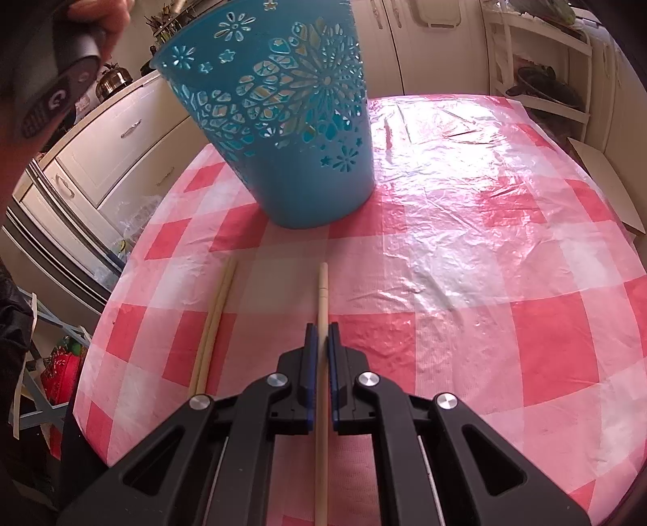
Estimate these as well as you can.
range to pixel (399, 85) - 75.8 centimetres.
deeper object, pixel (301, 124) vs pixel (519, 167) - Pixel (519, 167).
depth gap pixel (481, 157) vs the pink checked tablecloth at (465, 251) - 4.3 centimetres.
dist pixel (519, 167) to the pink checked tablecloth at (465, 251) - 12.2 centimetres.
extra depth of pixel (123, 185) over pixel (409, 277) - 66.0 centimetres.
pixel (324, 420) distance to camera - 10.3 centimetres.
